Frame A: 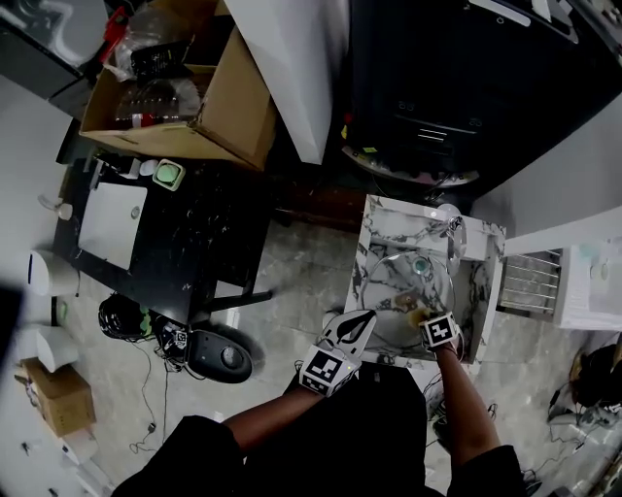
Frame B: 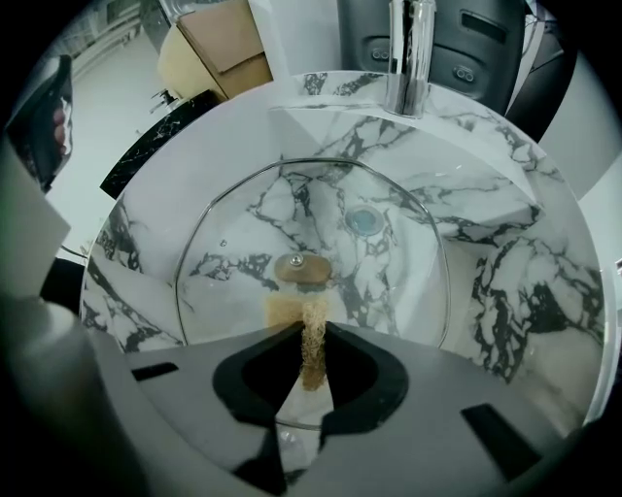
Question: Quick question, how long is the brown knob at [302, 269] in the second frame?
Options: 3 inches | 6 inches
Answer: 3 inches

